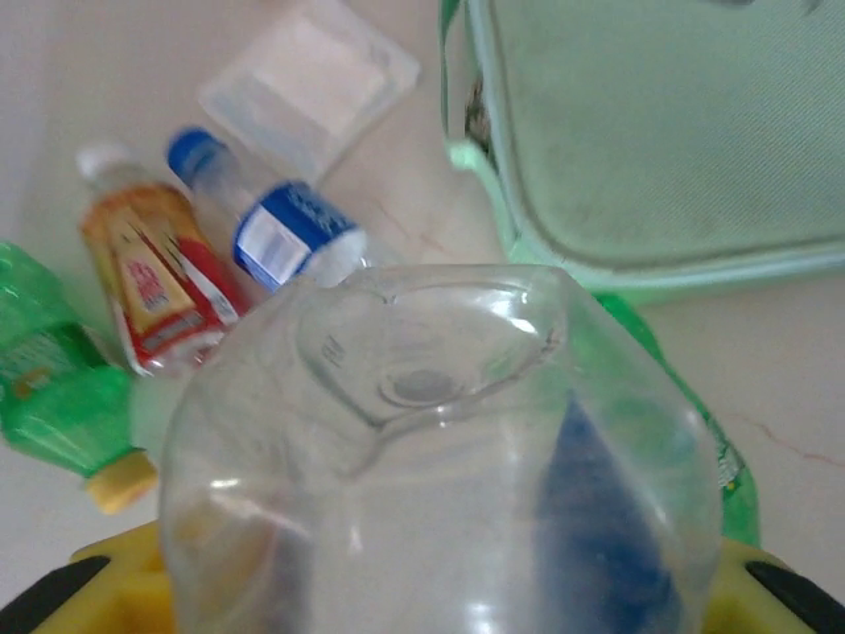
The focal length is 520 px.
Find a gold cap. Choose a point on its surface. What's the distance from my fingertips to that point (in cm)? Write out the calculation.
Where the fingertips would meet: pixel (427, 502), depth ≈ 9.4 cm
Gold cap: pixel (130, 476), depth ≈ 26.0 cm
Forward = object depth - fingertip depth = 26.0 - 9.4 = 16.6 cm
Right of the fingertips ≈ -14.8 cm
Down from the fingertips ≈ 4.7 cm
Distance = sqrt(forward^2 + right^2 + down^2) = sqrt(16.6^2 + (-14.8)^2 + 4.7^2) = 22.7 cm
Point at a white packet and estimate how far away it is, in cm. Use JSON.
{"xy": [321, 75], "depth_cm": 31.8}
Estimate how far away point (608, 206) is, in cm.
20.4
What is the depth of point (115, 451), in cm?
26.0
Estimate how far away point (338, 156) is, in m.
0.31
